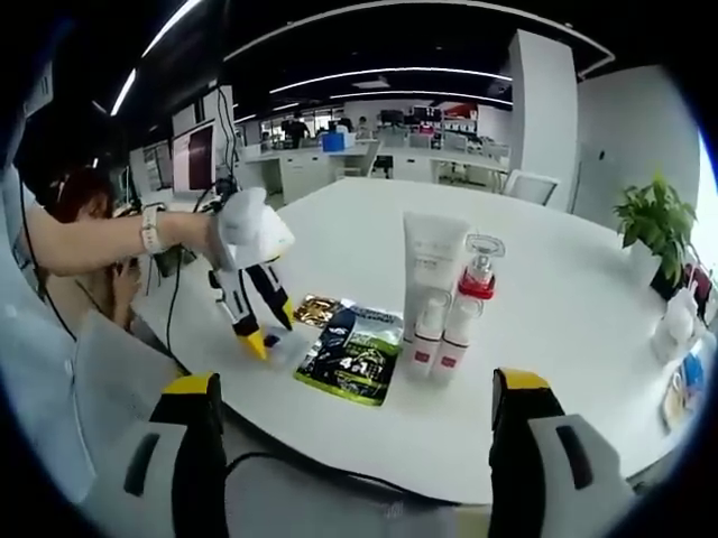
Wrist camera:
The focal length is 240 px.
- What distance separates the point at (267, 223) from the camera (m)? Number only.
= 0.216
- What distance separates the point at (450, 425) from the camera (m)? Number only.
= 0.200
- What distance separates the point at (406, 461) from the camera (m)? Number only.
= 0.172
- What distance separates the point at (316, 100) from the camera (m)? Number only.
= 4.598
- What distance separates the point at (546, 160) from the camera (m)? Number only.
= 1.720
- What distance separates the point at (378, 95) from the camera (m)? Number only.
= 4.346
